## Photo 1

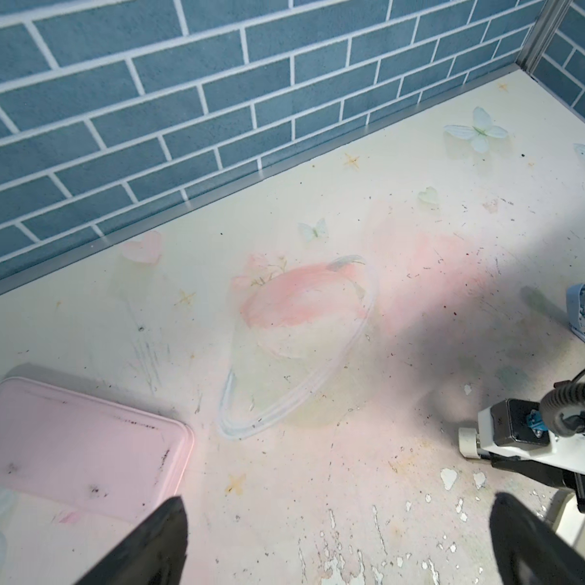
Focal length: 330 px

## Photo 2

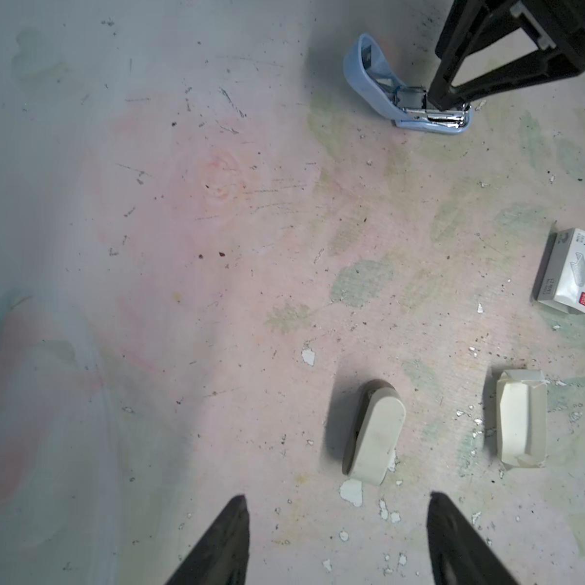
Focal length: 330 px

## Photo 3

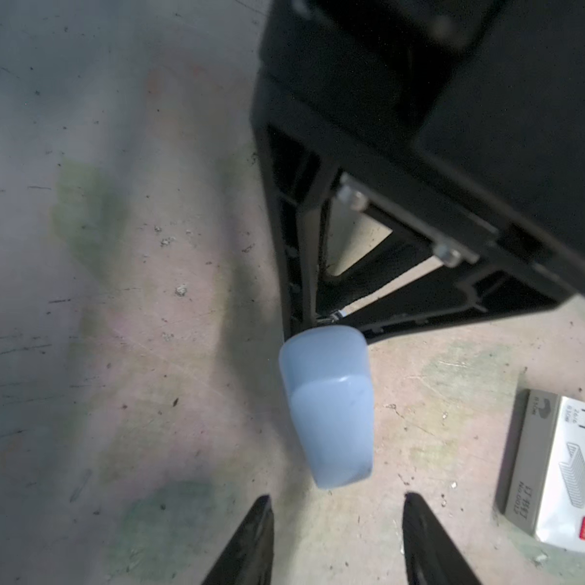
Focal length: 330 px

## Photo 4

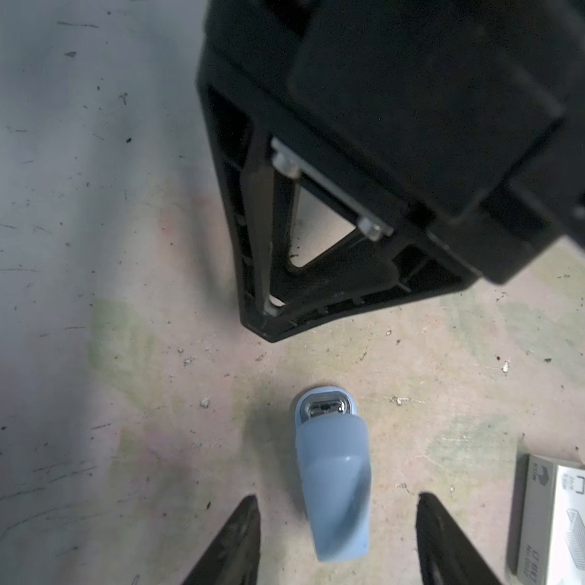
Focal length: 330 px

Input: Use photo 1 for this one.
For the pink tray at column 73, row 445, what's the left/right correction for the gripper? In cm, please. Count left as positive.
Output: 25.3
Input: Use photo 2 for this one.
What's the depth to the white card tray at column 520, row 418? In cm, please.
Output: 25.1
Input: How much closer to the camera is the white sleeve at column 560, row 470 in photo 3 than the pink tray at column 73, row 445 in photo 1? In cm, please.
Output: 18.8
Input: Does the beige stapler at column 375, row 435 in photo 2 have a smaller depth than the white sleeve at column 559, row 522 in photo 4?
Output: No
